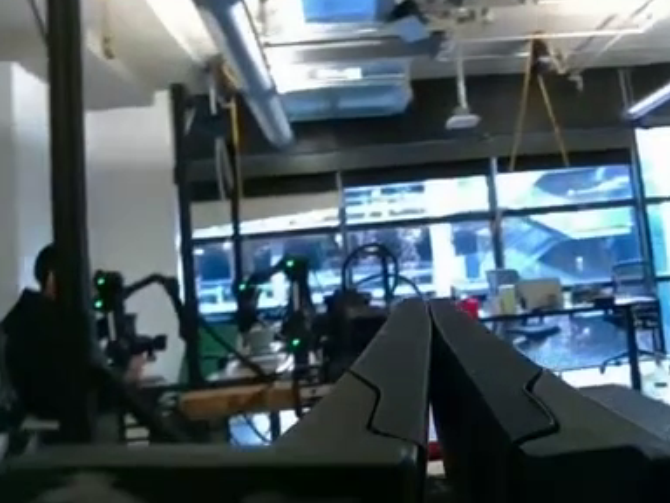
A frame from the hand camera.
- depth from camera for the spot at 314,227
- 4.91 m
- What's the camera's distance to the spot at 187,144?
- 3.95 m
- Is the gap between the camera and the spot at 505,390 smaller than 0.03 m?
- No
